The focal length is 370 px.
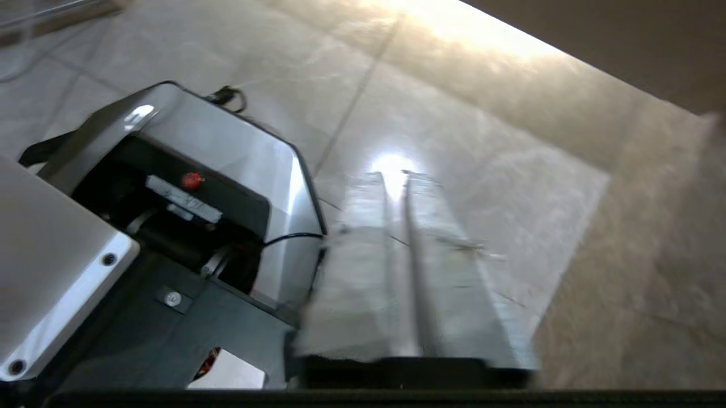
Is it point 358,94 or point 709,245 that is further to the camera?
point 358,94

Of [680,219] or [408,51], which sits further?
[408,51]

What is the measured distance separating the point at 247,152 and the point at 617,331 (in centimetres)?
58.7

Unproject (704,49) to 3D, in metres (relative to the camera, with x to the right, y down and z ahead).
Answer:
(0.424, -0.194, 0.451)

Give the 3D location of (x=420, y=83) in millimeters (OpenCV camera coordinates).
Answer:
(107, -236, 709)

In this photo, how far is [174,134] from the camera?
518 mm

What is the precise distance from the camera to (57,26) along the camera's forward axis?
74.6 cm

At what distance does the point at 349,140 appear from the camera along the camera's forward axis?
2.328 feet

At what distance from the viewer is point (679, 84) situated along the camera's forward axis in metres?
0.495

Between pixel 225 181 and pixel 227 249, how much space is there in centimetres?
11.0

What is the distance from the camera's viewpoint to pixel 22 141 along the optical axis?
2.389ft

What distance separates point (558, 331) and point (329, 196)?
48.4 centimetres

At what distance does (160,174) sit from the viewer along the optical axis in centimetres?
53.0

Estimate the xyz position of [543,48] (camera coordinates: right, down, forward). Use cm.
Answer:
(34.8, -30.7, 70.9)

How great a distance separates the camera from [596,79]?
70.6 cm

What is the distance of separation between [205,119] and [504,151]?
531 millimetres

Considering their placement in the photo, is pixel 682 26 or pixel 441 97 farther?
pixel 441 97

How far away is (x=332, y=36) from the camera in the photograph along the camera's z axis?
0.723 metres

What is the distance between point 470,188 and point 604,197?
0.251m

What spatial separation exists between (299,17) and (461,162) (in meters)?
0.436

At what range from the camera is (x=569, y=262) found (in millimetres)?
688
